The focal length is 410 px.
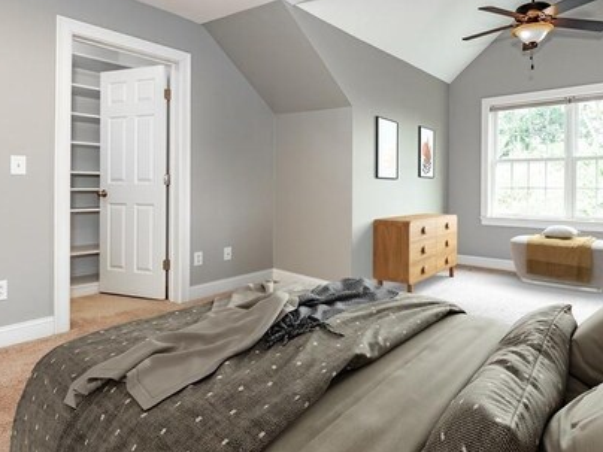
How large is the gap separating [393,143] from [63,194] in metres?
3.11

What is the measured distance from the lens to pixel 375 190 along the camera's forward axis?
14.4ft

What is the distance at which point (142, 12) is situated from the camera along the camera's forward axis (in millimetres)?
3578

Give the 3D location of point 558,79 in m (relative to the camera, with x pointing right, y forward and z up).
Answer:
(3.10, 4.47, 1.76)

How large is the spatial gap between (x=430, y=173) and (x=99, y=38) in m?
3.82

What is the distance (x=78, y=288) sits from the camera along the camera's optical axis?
14.4 ft

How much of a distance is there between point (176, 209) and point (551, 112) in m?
4.40

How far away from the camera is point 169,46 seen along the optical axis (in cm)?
376

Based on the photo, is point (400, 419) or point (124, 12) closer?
point (400, 419)

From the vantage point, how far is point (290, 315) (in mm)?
1481

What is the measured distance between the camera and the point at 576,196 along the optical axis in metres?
4.50

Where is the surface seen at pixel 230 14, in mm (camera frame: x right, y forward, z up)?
(-603, 3695, 1881)

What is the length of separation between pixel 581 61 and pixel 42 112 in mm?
5286

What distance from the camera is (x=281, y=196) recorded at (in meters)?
4.72

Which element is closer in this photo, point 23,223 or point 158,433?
point 158,433

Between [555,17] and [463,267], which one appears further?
[463,267]

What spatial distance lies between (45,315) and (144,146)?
1.60 m

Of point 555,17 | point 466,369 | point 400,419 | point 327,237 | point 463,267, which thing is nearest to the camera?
point 400,419

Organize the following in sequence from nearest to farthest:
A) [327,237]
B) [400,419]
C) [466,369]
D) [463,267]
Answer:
1. [400,419]
2. [466,369]
3. [327,237]
4. [463,267]

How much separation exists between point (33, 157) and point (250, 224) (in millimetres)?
1962

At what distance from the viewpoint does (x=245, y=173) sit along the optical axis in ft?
14.7

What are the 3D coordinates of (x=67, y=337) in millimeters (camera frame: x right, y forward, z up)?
(-1611, 3301, -778)

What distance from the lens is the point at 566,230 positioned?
3.96m
